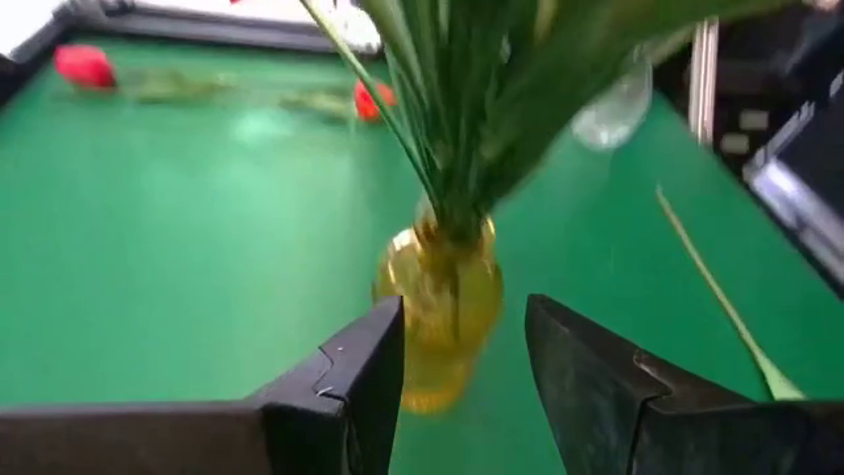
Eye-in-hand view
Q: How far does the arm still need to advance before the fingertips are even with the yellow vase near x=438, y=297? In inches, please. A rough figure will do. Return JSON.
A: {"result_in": 3}
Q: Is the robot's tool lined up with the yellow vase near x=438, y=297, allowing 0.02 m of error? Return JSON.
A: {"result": false}
